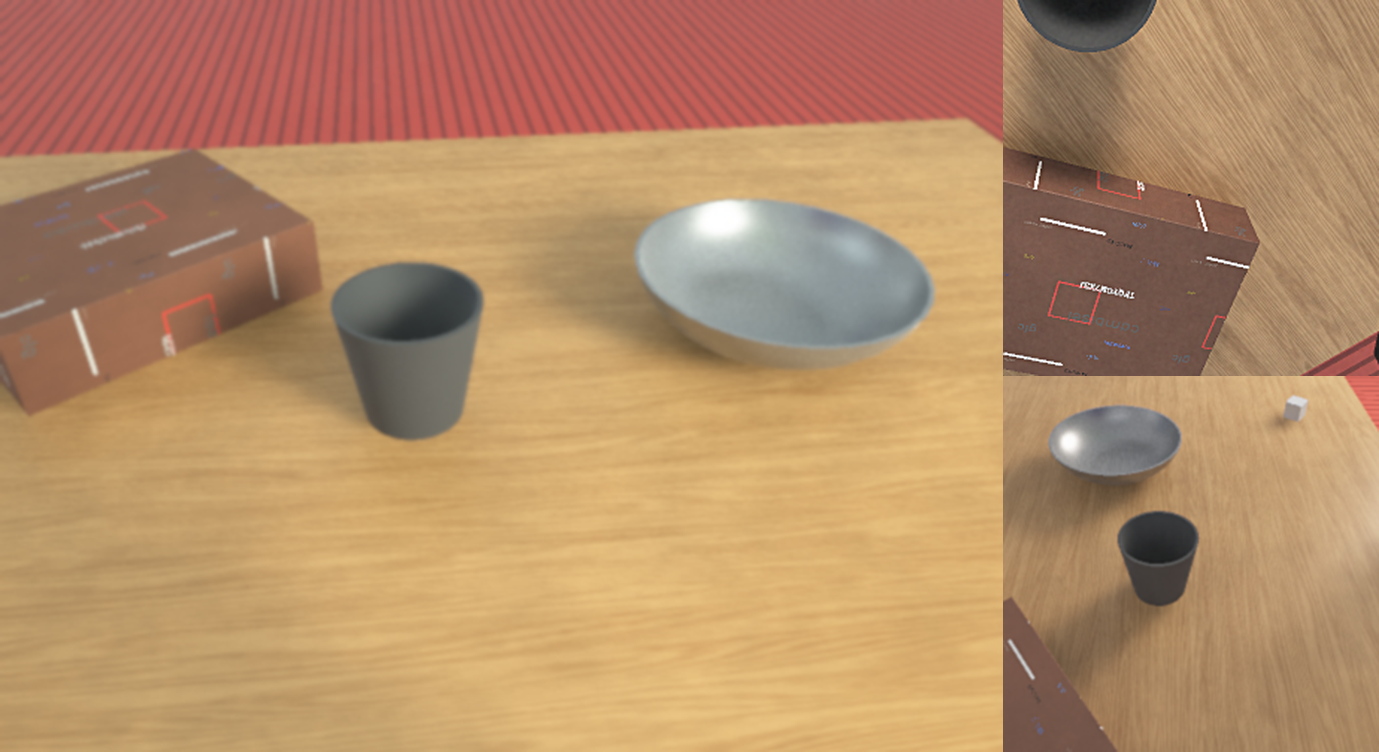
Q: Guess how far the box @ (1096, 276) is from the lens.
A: 47.9 centimeters
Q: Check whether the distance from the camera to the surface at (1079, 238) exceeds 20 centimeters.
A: Yes
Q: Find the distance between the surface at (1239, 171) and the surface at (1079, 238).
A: 14.3 centimeters
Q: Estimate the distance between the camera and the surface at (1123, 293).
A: 48.9 centimeters
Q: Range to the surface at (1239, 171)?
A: 51.9 centimeters
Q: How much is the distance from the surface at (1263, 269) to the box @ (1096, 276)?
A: 16.1 centimeters
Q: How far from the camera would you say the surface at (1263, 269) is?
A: 56.5 centimeters
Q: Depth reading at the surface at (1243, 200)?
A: 53.2 centimeters
